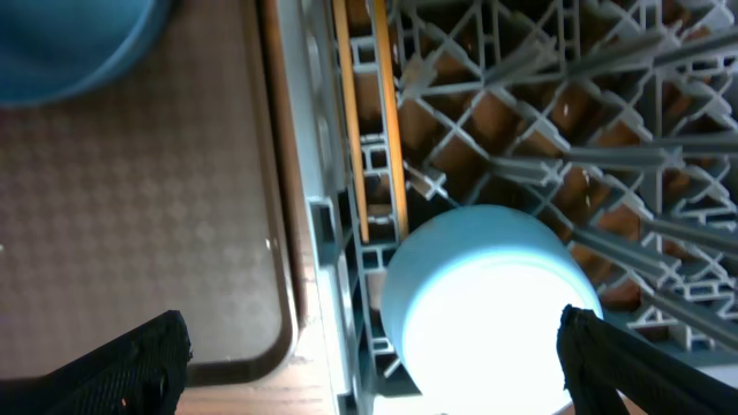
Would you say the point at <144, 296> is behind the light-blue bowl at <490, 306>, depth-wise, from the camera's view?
yes
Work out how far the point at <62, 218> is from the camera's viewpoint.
27.0 centimeters
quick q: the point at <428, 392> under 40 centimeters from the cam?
yes
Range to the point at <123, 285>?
27.6 centimeters
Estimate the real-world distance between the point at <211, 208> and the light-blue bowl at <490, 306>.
19.7 centimeters
